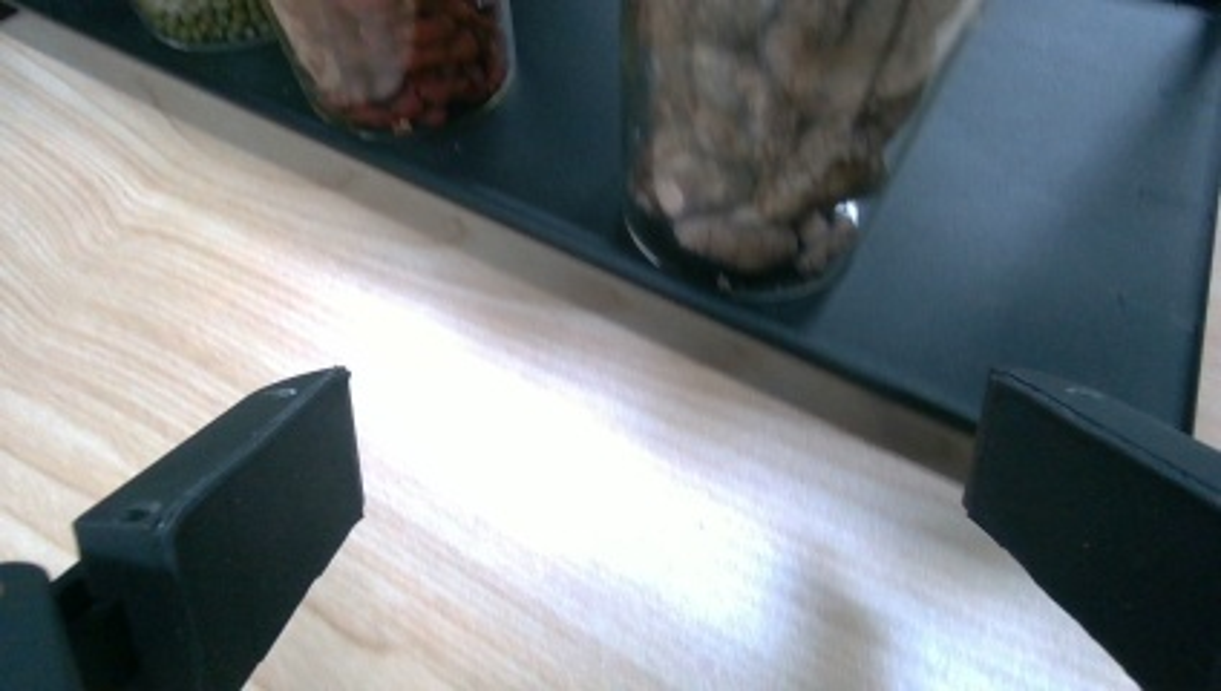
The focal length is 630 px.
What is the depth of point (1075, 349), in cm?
14.3
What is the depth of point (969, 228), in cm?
16.1
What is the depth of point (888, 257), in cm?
15.6
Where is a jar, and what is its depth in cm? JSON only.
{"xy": [401, 61], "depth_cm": 16.2}
